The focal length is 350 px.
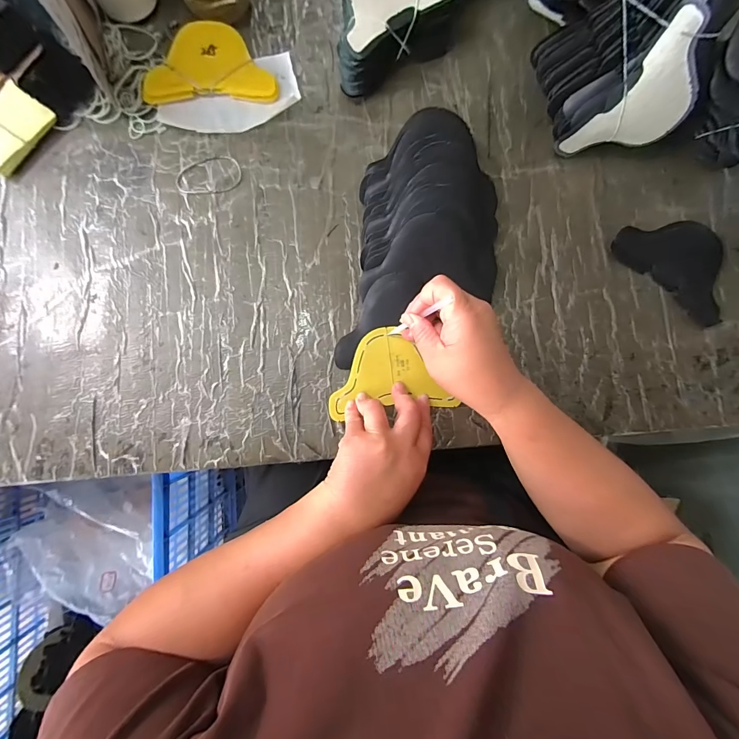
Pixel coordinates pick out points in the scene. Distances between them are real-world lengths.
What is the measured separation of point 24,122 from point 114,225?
137 mm

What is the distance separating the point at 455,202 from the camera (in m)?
0.35

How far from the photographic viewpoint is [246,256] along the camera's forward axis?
0.39 metres

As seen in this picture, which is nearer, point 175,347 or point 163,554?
point 175,347

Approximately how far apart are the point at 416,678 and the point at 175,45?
2.027 feet

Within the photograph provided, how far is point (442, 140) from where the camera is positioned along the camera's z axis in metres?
0.35

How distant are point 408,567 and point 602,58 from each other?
1.700 ft

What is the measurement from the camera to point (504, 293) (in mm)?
391

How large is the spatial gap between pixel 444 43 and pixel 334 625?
1.905 ft

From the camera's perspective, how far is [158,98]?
0.39 m

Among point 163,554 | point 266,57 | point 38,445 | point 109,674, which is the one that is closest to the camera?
point 109,674

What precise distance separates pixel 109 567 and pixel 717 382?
1.04 m

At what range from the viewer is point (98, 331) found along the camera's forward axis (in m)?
0.38

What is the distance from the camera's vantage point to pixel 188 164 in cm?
39.6

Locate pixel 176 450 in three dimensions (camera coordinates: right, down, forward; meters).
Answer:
(-0.198, 0.083, 0.362)

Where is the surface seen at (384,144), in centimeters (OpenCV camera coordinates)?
(1.7, -25.7, 40.4)

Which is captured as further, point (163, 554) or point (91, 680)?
point (163, 554)

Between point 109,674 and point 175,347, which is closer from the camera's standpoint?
point 109,674

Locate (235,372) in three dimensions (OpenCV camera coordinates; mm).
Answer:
(-143, 3, 375)

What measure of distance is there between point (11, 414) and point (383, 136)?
49.5cm

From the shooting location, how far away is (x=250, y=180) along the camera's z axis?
39.4 cm

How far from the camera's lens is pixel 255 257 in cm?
38.7

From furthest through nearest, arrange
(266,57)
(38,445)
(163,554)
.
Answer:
(163,554), (266,57), (38,445)
